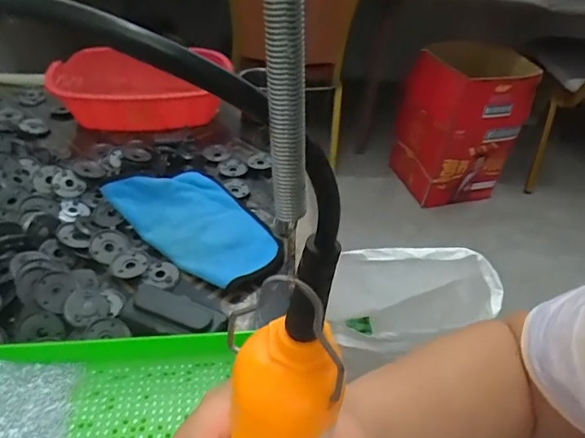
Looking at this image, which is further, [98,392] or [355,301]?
[355,301]

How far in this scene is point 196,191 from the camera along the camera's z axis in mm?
608

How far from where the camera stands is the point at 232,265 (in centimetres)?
51.5

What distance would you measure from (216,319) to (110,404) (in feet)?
0.38

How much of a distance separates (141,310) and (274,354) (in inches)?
14.44

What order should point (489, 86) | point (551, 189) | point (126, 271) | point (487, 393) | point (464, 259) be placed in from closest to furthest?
point (487, 393), point (126, 271), point (464, 259), point (489, 86), point (551, 189)

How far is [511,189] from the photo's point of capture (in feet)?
7.65

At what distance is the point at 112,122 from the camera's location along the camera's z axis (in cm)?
73.8

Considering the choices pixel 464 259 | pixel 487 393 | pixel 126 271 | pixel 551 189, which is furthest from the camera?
pixel 551 189

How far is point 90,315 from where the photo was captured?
1.495ft

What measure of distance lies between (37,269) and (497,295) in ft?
2.00

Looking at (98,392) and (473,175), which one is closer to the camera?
(98,392)

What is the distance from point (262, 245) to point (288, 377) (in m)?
0.41

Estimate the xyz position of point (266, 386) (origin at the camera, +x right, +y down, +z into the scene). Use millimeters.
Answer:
(-8, 49, 136)

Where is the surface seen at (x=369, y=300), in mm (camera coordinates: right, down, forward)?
(134, 141, 802)

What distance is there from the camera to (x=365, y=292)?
79.3cm

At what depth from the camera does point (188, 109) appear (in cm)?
71.7

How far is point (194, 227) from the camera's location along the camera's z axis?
560 mm

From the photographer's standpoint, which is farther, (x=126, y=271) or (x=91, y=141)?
(x=91, y=141)

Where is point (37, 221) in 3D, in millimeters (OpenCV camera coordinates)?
(-285, 2, 516)

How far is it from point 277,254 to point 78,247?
22.2cm

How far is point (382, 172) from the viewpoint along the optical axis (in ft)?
7.36

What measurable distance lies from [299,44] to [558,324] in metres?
1.51
